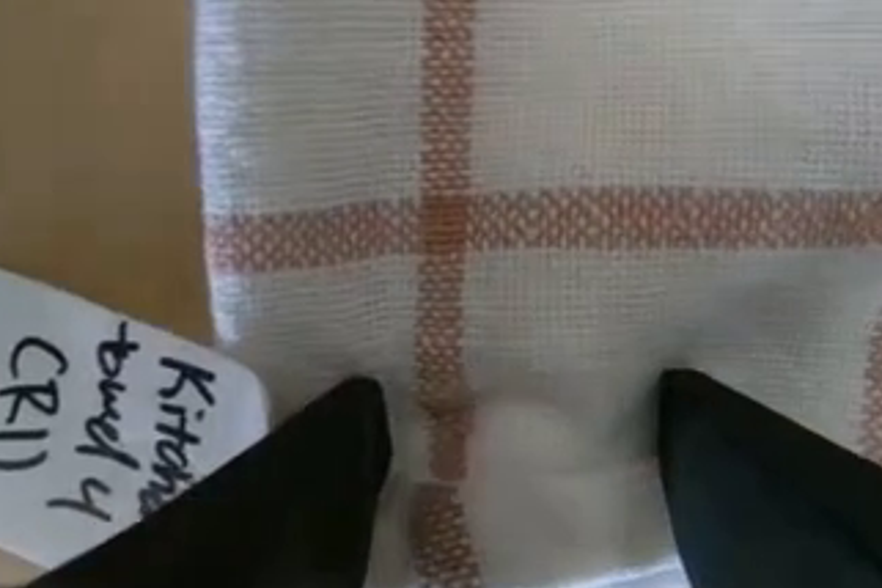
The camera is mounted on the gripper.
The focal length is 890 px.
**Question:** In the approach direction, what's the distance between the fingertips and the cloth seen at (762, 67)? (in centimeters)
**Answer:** 0.6 cm

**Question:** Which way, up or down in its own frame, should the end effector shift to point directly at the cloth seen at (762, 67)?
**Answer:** Up

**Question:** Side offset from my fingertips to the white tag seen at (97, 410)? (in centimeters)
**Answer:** Left: 5.4 cm

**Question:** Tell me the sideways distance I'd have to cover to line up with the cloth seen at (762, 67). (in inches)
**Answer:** Right: 1.0 in

